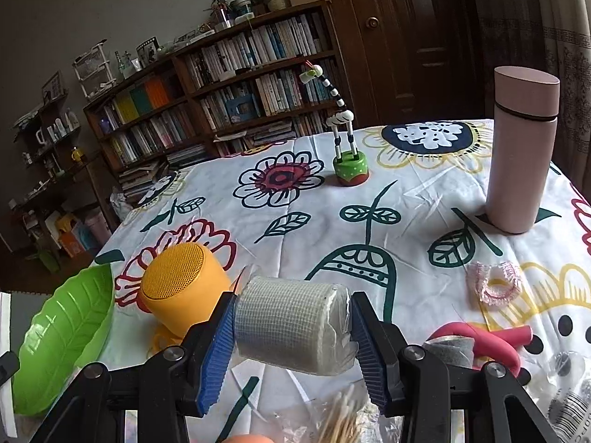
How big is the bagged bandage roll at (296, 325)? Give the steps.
Physical size ≈ 4.6 cm
Endpoints: (234, 319), (350, 331)
Size in pixels = √((350 - 234)² + (331 - 319)²) = 117 px
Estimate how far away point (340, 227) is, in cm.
31.2
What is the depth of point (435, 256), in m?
0.246
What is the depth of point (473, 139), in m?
0.381
